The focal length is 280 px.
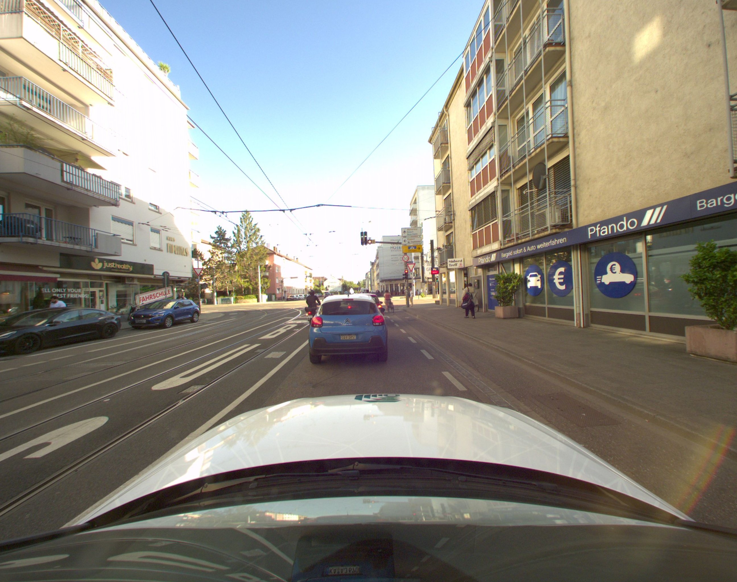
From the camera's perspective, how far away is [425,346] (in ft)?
24.8

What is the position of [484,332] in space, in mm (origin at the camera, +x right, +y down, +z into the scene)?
(3421, 1325, 8549)

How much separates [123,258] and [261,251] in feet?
141

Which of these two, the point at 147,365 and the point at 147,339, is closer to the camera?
the point at 147,365

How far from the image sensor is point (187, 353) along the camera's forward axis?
744cm

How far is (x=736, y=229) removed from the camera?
4.77 metres

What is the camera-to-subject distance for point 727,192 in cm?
453

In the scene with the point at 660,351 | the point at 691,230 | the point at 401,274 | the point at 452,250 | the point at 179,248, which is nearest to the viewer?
the point at 660,351

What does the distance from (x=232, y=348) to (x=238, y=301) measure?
183 feet

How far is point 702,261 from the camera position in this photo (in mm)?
4484

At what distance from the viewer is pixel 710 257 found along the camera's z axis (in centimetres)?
445

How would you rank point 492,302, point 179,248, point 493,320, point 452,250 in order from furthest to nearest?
point 179,248 → point 452,250 → point 492,302 → point 493,320

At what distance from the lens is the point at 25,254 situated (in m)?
12.3

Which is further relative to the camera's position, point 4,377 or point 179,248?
point 179,248

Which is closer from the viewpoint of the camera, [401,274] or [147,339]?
[147,339]

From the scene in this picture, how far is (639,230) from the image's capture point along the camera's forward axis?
6307mm

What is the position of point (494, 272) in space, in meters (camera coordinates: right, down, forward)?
(6.01, -0.82, 13.70)

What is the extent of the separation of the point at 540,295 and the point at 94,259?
22918 millimetres

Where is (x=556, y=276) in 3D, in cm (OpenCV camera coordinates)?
(622, -42, 937)

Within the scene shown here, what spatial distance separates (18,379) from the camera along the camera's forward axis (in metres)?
5.53

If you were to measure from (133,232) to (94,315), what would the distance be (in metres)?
8.89

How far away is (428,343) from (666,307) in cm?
535

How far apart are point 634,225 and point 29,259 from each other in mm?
22211
